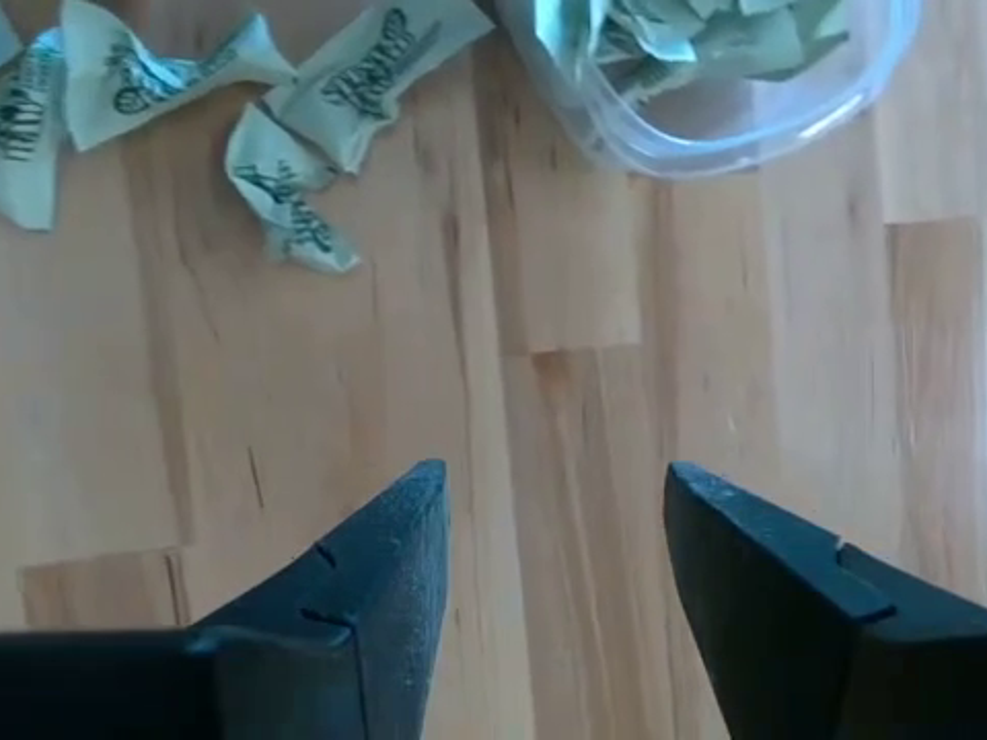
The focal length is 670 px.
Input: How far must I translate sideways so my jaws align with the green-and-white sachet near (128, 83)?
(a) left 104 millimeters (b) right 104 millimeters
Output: a
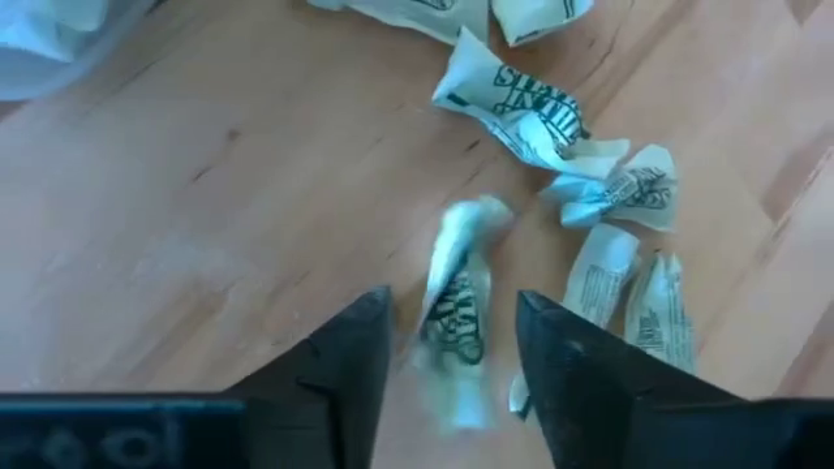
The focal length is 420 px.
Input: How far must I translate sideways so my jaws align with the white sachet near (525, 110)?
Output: right 17 millimeters
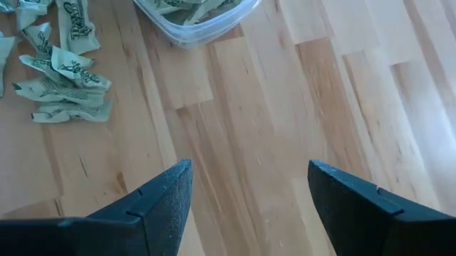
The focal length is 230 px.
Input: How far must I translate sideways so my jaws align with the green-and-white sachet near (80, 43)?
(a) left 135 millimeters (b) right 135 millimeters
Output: a
